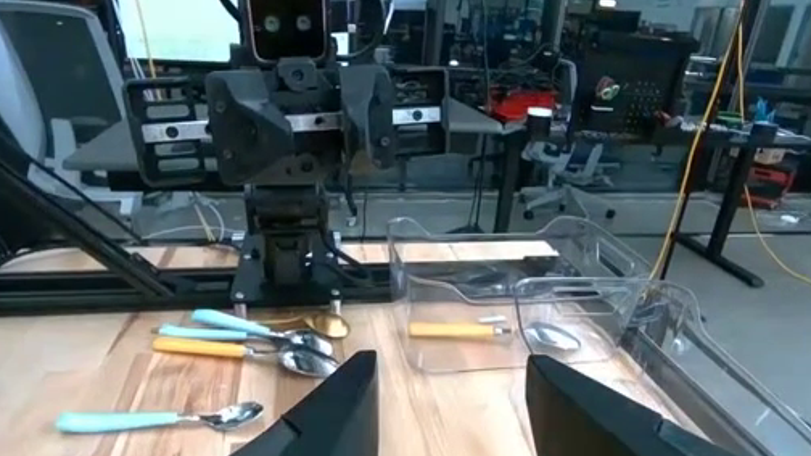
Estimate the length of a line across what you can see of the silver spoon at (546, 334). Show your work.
Actual size ≈ 6.5 cm
Opposite edges: (525, 329), (580, 343)
Size in the image = √((580 − 525)² + (343 − 329)²) = 57 px
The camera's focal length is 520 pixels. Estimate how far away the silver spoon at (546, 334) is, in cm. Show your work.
Distance from the camera = focal length × actual size ÷ size in the image = 520 × 6.5 ÷ 57 = 59.3 cm
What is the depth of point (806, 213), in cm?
369.1
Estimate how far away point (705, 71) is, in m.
2.380
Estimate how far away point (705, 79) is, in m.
2.397
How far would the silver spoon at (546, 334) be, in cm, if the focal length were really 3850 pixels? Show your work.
Distance from the camera = focal length × actual size ÷ size in the image = 3850 × 6.5 ÷ 57 = 439.0 cm
